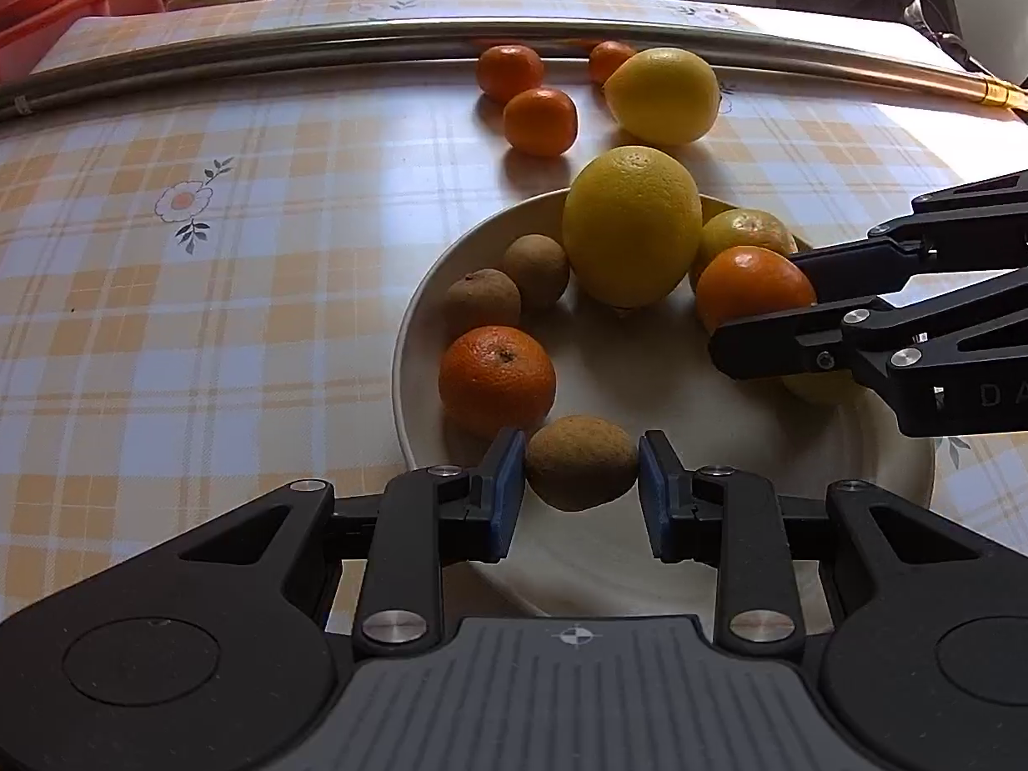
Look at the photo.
On the screen, to get to the large yellow citrus at (x=633, y=203), which vertical direction does the cream plate at (x=638, y=369) need to take? Format: JSON -> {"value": "up"}
Is the large yellow citrus at (x=633, y=203) narrow enough for the robot's fingers, which open to 30 mm? Format: JSON -> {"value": false}
which direction in depth does the small brown fruit at (x=578, y=459) travel to get to the cream plate at (x=638, y=369): farther from the camera or closer to it? Format: JSON -> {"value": "farther"}
Along the camera's axes, how far is it from the large yellow citrus at (x=633, y=203) to the small brown fruit at (x=578, y=459) in each of left/right, up/down and forward/back? Measure in millimeters. Use signs: + is right and down and forward. Format: JSON -> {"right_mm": -20, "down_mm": 71, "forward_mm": -77}
